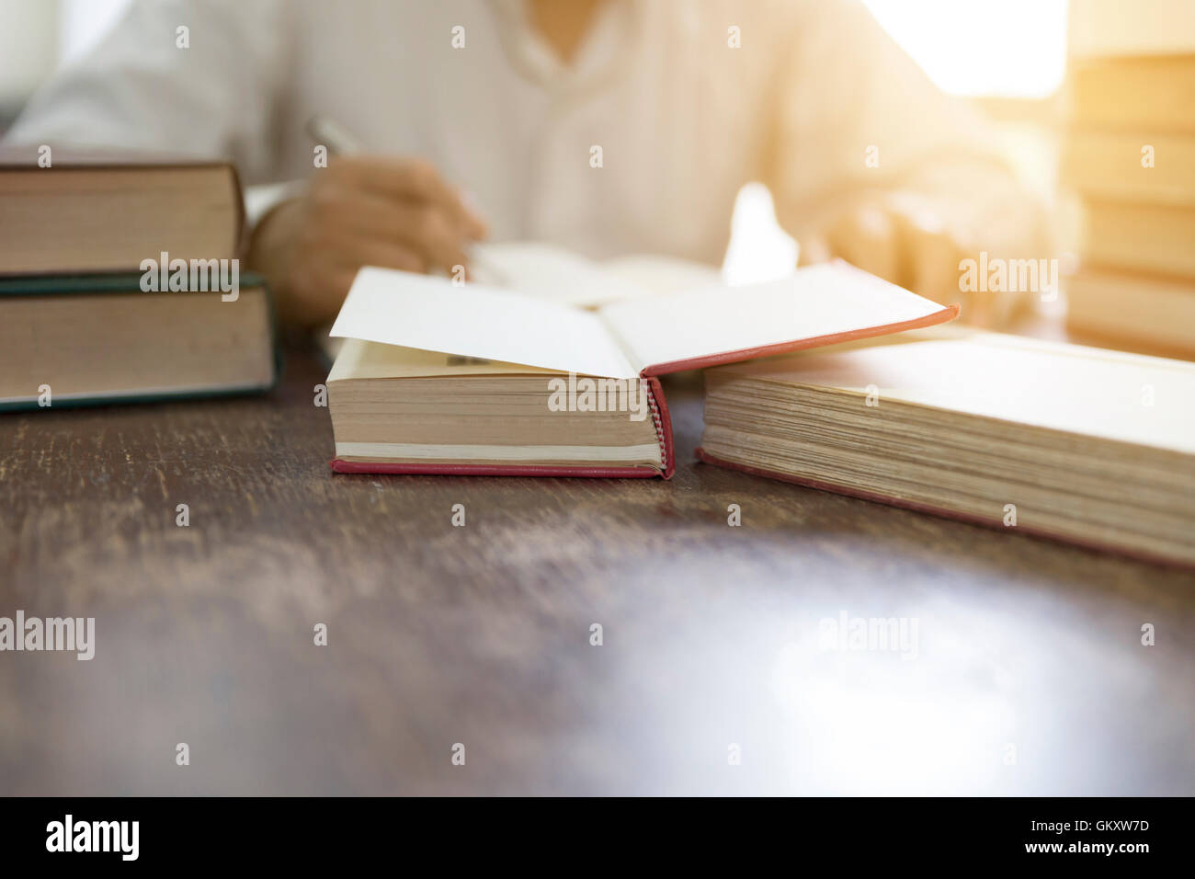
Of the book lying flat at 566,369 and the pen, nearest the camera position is the book lying flat.
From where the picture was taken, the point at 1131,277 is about 70.8 centimetres away.
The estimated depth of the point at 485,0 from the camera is 90.3 centimetres.
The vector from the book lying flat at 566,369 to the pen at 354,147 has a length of 34.8 centimetres.
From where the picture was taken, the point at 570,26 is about 93.6 centimetres away.
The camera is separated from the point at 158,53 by 82.0 centimetres.
